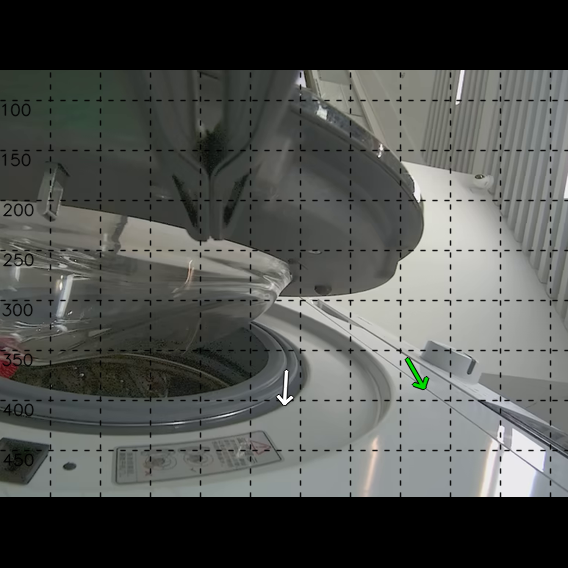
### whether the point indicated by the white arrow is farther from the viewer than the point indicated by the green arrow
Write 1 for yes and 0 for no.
0

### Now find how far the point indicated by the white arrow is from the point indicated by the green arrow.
Approximately 8.9 cm

